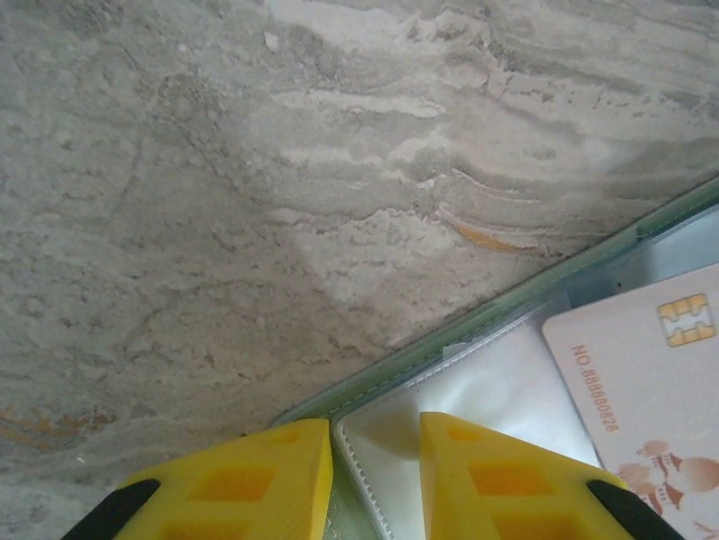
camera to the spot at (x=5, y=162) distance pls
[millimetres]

67

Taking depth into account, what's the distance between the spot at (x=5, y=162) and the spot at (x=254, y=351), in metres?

0.051

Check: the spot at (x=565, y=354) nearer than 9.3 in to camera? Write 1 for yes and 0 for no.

1

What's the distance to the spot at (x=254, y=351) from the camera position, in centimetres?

8.6

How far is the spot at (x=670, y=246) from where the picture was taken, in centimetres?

11.1

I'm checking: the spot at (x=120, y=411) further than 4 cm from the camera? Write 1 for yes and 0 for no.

1

